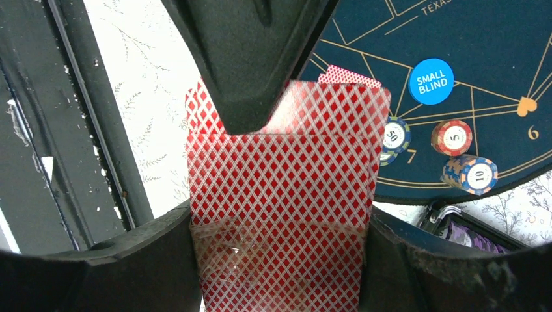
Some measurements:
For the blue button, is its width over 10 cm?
no
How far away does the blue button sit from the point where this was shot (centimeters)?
30.9 cm
